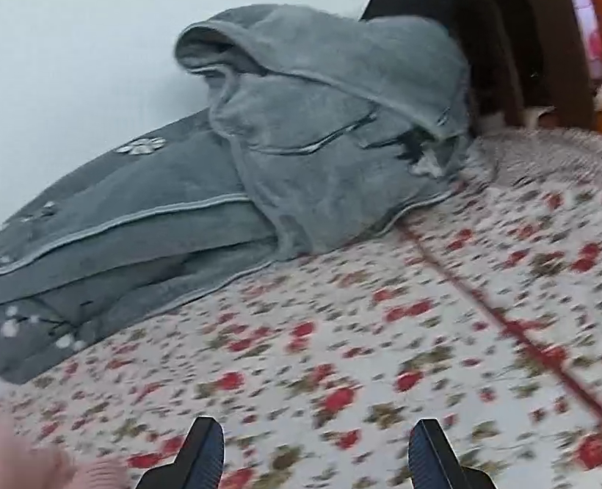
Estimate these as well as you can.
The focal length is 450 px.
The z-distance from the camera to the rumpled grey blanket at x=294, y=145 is 519 millimetres.
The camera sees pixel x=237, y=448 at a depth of 246 millimetres.
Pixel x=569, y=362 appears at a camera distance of 208 millimetres.
